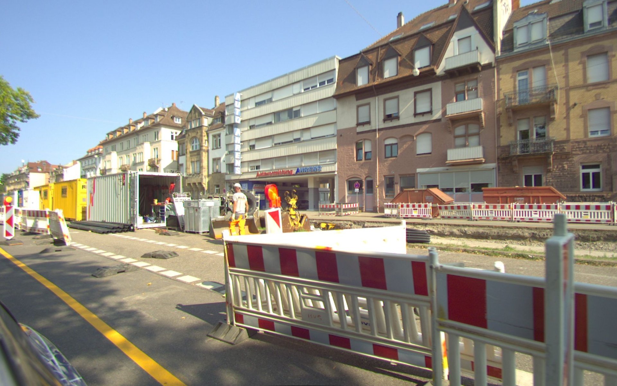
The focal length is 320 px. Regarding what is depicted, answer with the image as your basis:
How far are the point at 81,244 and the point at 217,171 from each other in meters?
38.0

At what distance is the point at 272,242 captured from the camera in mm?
9911

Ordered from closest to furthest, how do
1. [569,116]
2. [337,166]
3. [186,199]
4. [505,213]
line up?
[186,199] → [505,213] → [569,116] → [337,166]

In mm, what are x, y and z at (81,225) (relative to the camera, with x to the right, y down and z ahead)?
(-11170, 1665, 16118)

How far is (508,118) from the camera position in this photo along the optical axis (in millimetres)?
23106

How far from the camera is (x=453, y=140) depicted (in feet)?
85.5

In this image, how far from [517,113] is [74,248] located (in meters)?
27.0

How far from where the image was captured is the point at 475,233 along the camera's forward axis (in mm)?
14212

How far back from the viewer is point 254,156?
138ft

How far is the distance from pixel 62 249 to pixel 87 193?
505 inches

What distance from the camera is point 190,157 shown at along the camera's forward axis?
51.4 m

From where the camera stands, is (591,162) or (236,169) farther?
(236,169)

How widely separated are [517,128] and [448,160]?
5.05m

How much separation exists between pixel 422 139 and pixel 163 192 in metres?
21.3

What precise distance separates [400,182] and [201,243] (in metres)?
22.7

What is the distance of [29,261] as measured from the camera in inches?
311

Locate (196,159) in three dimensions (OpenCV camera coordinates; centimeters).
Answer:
(-1674, -496, 5013)

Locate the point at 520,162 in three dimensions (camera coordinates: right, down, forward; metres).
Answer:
(15.60, -2.06, 23.03)

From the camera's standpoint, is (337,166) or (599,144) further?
(337,166)

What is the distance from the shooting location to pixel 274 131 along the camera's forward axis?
39.7 meters

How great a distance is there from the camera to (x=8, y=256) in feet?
28.4

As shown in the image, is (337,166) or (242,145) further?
(242,145)

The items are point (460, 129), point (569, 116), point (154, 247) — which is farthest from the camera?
point (460, 129)
